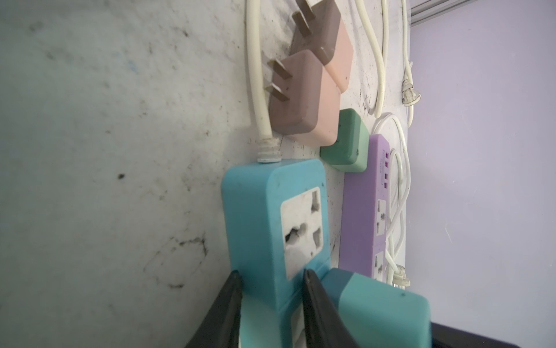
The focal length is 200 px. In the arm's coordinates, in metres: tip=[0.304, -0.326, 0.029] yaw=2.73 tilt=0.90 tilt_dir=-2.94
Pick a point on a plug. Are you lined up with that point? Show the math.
Plug: pixel (376, 310)
Spot straight below the gripper: (272, 284)
Gap right in the image ≈ 0.021 m
Gap up in the image ≈ -0.004 m
Image right, in the arm's axes = (cos(yaw), sin(yaw)) = (cos(2.73), sin(2.73)) = (-0.916, 0.400)
Image up, in the arm's axes = (-sin(yaw), cos(yaw)) = (-0.400, -0.916)
Move = gap right × image right + gap up × image up = 0.021 × (-0.916, 0.400) + (-0.004) × (-0.400, -0.916) = (-0.018, 0.012) m
Target = tip + move = (0.304, -0.326) + (-0.018, 0.012) = (0.286, -0.314) m
Distance to move = √((-0.018)² + 0.012²) = 0.022 m
Lined up (within 0.02 m)? 0.022 ≥ 0.02, so no
